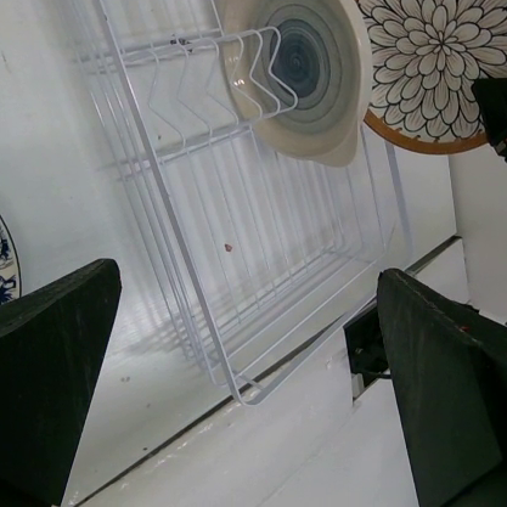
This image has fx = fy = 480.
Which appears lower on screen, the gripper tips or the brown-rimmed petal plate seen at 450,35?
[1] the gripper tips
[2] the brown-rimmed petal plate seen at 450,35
1
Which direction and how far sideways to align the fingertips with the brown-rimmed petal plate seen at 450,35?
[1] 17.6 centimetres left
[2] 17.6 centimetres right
2
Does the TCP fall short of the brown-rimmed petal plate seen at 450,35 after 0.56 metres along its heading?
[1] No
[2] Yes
1
